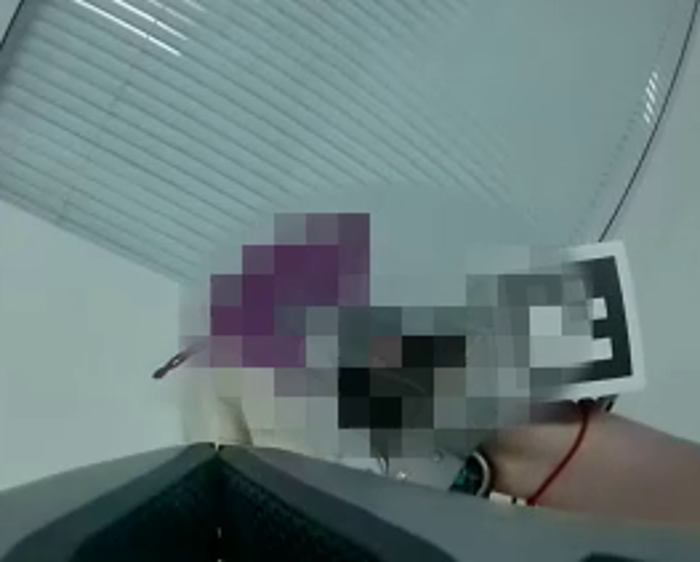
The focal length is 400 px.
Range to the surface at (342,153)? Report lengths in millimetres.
~566 millimetres

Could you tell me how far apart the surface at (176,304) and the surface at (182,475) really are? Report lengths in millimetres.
~413 millimetres

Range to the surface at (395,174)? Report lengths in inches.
~24.2 inches

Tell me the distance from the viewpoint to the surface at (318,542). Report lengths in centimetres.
~7.3 centimetres

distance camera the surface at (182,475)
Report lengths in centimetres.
~8.5 centimetres

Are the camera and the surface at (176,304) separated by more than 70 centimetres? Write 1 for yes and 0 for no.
0

